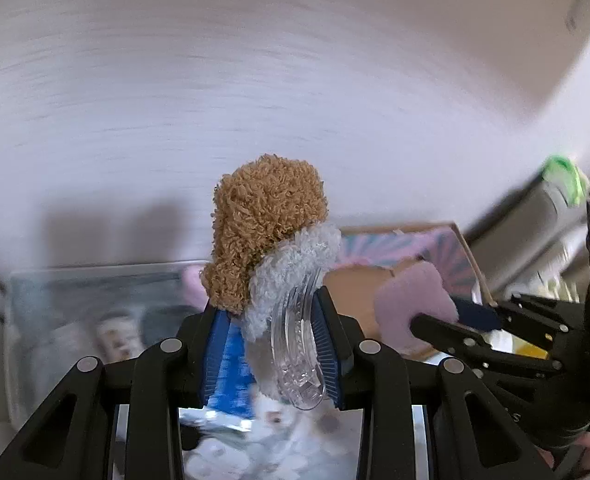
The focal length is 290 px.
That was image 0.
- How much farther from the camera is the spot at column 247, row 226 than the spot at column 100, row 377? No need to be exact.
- 35 mm
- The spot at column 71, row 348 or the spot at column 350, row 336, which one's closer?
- The spot at column 350, row 336
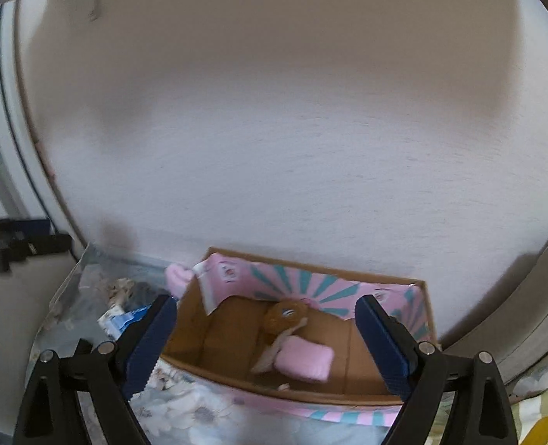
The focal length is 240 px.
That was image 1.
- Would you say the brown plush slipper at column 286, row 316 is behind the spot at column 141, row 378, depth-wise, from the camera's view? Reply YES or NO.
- YES
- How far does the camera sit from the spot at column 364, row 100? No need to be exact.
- 192 mm
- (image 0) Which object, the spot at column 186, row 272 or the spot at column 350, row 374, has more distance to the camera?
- The spot at column 186, row 272
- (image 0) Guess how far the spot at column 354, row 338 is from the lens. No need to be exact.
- 86 mm
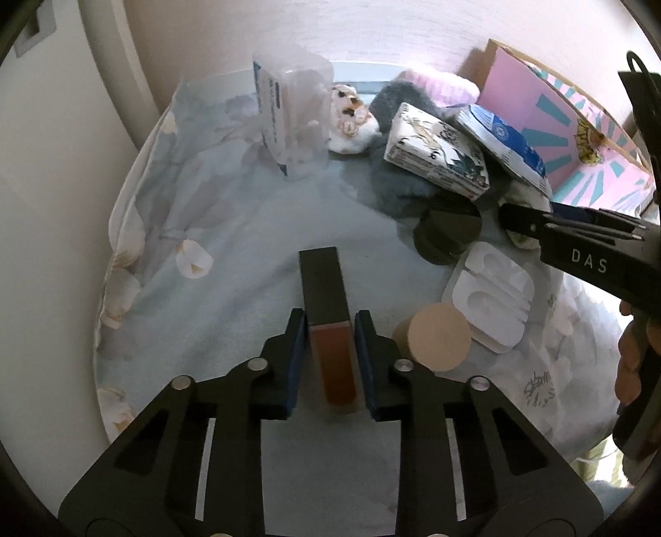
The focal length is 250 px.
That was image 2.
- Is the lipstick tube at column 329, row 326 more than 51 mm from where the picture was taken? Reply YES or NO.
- YES
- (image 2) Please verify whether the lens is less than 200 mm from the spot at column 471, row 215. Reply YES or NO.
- YES
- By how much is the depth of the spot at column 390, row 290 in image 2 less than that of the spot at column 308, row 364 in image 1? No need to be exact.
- 122 mm
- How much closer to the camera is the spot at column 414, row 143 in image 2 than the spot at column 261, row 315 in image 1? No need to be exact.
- 223 mm
